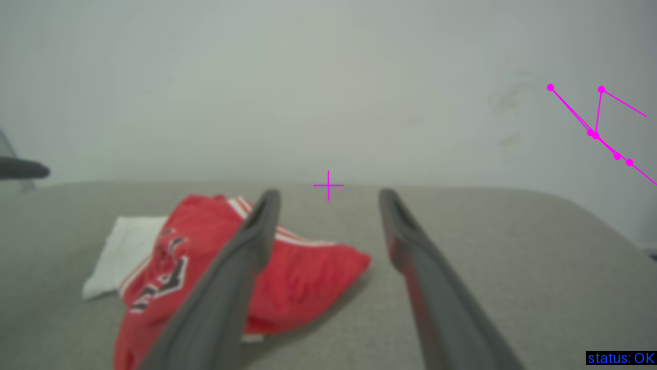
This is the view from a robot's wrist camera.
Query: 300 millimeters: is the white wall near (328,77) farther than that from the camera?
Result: yes
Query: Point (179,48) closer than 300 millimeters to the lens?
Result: no
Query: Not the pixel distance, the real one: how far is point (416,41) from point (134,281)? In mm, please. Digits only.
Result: 579
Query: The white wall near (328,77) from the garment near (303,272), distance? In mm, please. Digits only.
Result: 451
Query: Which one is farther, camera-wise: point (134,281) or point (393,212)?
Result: point (134,281)
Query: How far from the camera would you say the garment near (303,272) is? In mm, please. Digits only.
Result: 207
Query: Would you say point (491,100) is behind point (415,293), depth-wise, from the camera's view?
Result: yes
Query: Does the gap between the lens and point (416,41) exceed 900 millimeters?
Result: no
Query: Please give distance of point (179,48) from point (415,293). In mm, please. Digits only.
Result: 686
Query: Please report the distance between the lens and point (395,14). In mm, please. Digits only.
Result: 474
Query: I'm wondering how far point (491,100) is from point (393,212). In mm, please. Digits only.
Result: 567
